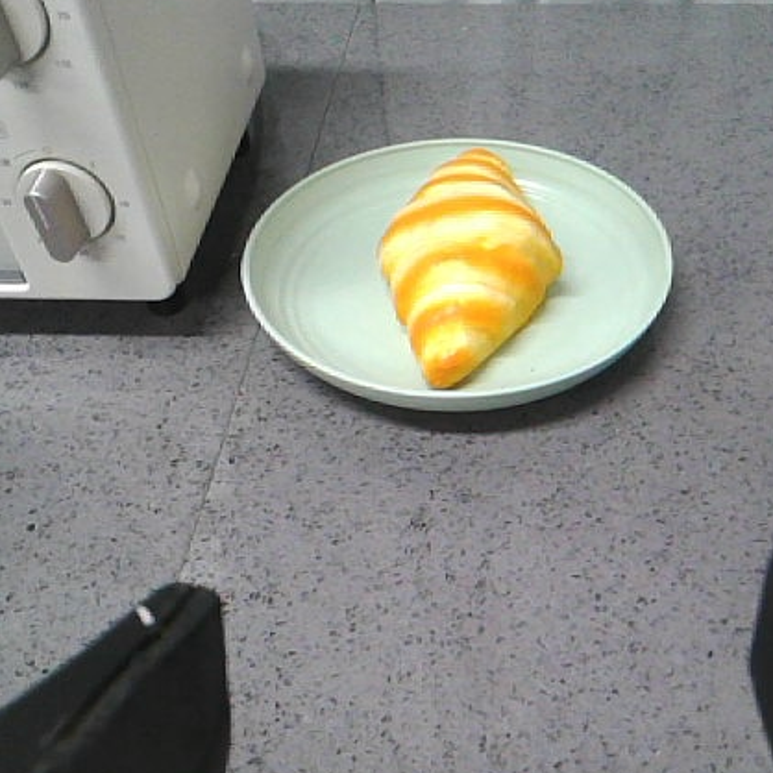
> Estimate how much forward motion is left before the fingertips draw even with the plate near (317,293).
About 32.6 cm.
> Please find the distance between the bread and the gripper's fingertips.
About 28.7 cm.
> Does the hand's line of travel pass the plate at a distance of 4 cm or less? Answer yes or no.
No.
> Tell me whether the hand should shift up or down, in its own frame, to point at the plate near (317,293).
Down.
